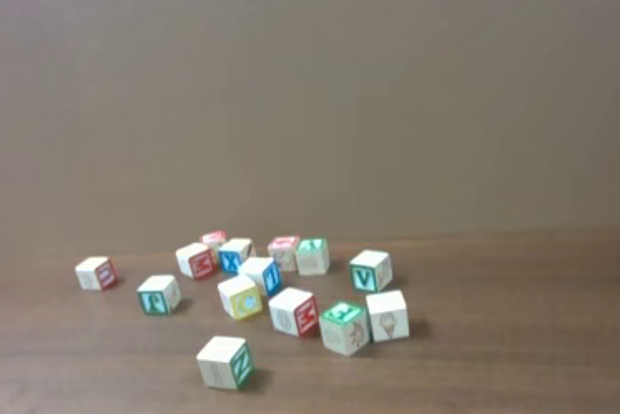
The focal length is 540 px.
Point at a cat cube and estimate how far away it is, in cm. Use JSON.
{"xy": [341, 323], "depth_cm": 43.0}
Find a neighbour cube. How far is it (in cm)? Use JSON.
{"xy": [238, 291], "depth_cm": 51.5}
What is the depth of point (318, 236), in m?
0.662
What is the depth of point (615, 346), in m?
0.391
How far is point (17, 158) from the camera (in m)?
0.717
